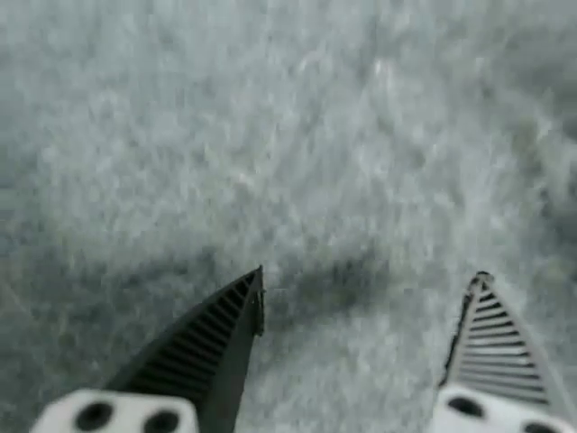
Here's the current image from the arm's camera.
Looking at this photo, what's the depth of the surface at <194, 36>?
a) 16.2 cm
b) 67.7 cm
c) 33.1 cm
a

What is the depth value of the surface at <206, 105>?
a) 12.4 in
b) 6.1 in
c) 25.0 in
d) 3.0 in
b

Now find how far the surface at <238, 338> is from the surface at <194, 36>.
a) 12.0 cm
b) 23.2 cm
a

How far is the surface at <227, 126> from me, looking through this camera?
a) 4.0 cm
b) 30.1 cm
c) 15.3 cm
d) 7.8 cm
c

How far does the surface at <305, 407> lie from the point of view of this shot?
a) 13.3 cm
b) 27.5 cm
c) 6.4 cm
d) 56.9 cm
a

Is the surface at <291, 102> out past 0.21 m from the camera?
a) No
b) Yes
a

